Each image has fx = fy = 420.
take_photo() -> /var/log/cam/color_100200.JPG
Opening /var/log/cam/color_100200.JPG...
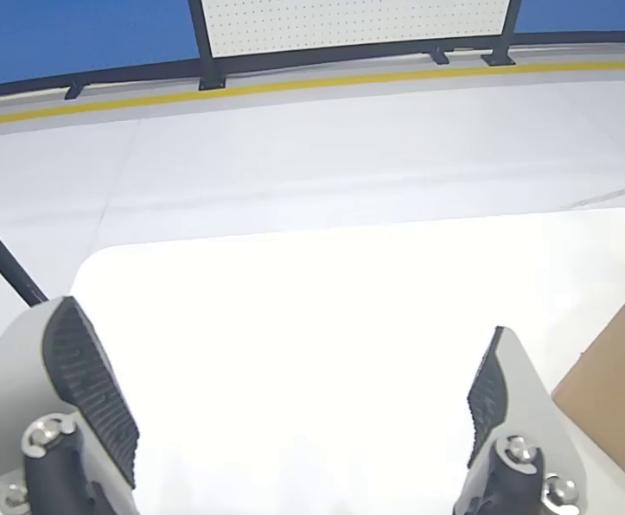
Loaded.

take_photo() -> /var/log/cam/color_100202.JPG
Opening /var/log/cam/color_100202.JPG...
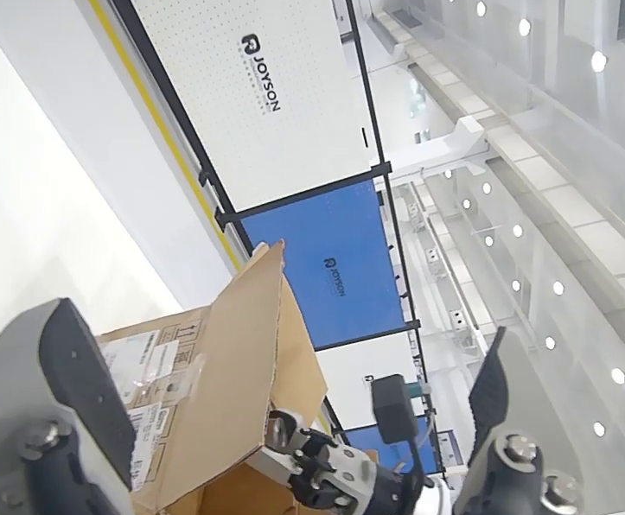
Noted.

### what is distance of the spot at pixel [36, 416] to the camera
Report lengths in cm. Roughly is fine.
7 cm

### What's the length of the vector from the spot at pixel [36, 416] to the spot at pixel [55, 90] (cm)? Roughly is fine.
183 cm

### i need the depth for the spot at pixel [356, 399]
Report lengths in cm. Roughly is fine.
396 cm

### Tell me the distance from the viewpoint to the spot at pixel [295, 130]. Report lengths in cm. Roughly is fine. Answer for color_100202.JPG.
252 cm

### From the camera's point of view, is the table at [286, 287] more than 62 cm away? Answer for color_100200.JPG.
no

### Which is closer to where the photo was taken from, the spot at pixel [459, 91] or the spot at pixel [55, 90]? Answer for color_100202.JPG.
the spot at pixel [55, 90]

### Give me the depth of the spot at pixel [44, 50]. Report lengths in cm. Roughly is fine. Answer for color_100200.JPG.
200 cm

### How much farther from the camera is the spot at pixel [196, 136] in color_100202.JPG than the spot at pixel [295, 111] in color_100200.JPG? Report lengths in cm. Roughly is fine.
55 cm

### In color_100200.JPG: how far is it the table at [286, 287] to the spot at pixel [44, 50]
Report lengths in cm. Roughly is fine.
232 cm

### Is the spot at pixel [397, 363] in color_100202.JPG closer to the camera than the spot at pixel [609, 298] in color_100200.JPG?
no

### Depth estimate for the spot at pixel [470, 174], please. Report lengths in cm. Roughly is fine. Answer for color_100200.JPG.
159 cm

